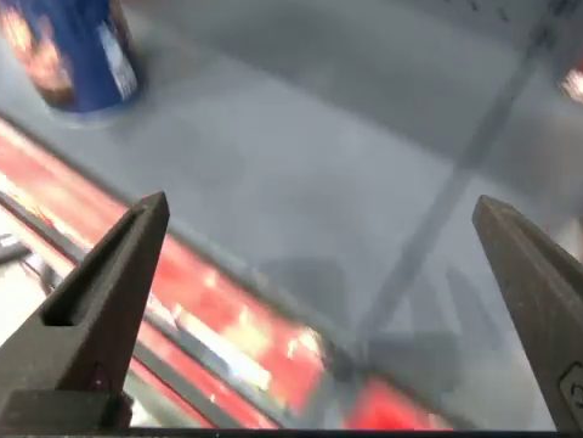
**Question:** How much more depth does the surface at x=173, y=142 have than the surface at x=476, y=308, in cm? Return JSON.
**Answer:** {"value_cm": 6.0}

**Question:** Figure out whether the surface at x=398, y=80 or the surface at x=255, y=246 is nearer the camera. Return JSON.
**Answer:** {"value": "surface at x=255, y=246"}

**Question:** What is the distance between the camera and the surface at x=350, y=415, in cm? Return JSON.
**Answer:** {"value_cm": 18.0}

